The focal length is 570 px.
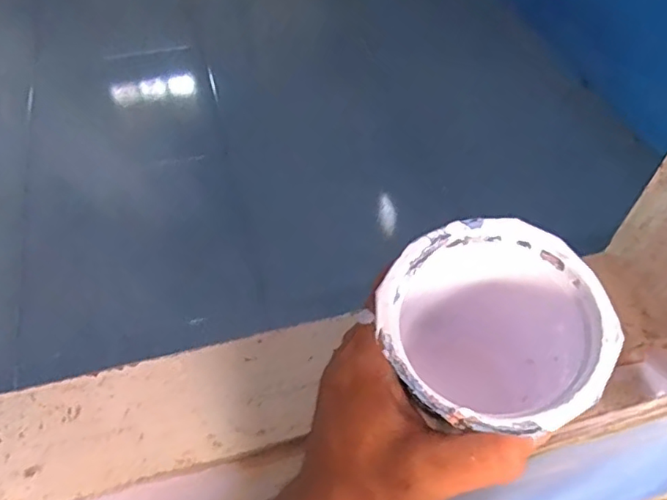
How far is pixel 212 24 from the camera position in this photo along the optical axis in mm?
1776

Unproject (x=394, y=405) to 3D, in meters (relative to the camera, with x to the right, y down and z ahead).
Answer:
(0.027, 0.069, 0.250)

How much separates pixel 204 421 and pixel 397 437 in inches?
5.09

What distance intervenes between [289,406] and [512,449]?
14.0 centimetres

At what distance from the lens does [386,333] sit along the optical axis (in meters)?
0.226

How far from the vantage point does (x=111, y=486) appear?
300 mm

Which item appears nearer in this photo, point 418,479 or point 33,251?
point 418,479

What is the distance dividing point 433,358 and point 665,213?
0.166 m

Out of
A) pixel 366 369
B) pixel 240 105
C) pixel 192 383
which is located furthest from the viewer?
pixel 240 105

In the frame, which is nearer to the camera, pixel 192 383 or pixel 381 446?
pixel 381 446

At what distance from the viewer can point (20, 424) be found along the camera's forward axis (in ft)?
1.045

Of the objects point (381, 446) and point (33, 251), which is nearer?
point (381, 446)

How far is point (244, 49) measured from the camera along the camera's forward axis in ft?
5.857

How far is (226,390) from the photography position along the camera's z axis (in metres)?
0.334

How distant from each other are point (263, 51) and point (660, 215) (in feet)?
5.339

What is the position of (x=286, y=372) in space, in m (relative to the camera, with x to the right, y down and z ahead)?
(-0.028, 0.073, 0.340)

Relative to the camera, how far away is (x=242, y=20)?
5.905 feet

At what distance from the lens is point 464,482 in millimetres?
232

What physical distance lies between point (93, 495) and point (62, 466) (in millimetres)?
25

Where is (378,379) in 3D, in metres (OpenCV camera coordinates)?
(0.020, 0.058, 0.254)

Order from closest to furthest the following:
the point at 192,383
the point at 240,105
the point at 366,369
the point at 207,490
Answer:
the point at 366,369
the point at 207,490
the point at 192,383
the point at 240,105

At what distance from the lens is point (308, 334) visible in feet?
1.172

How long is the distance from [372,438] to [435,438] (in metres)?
0.027
